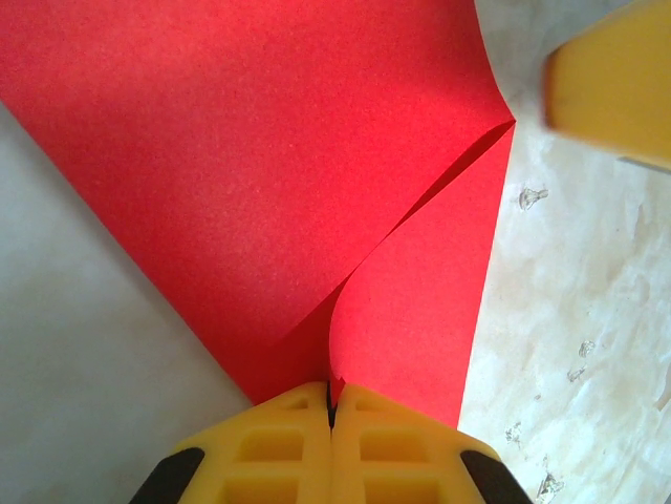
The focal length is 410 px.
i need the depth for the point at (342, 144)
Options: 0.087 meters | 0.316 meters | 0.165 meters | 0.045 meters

0.087 meters

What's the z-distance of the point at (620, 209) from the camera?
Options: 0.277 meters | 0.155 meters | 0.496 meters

0.155 meters

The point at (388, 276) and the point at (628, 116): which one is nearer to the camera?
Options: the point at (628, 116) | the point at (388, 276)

the point at (628, 116)

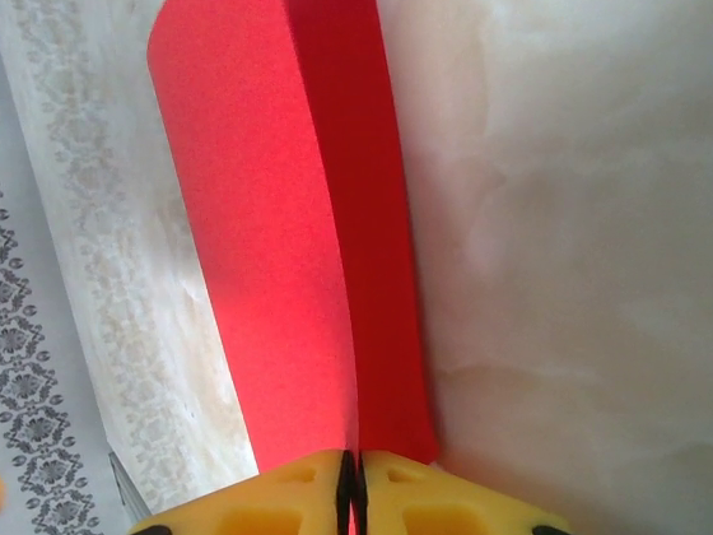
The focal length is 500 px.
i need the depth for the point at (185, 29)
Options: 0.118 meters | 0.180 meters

0.118 meters

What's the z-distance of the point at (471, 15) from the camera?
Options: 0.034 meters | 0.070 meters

0.070 meters

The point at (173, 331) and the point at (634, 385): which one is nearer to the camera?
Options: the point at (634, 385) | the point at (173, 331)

the point at (634, 385)

